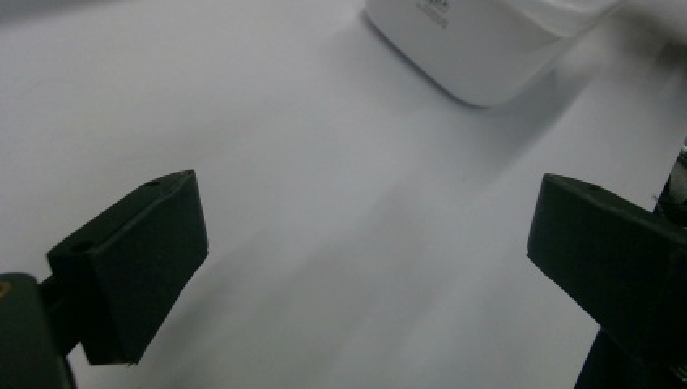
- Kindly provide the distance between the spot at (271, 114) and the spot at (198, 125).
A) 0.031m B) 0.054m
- A
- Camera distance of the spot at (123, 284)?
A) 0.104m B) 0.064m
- B
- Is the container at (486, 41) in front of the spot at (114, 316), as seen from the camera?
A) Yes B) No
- B
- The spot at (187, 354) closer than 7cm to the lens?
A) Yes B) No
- B
